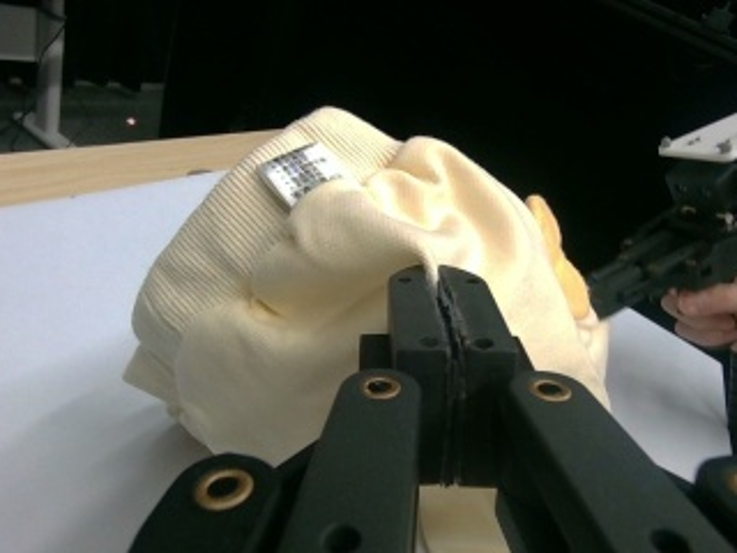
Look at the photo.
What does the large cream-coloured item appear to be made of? It appears to be made of soft knitted fabric.
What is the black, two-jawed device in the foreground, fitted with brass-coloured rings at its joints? Gripper
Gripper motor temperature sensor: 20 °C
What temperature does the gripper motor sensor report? 20 °C
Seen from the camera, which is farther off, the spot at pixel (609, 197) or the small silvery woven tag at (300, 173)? spot at pixel (609, 197)
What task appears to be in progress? Handling or folding a garment
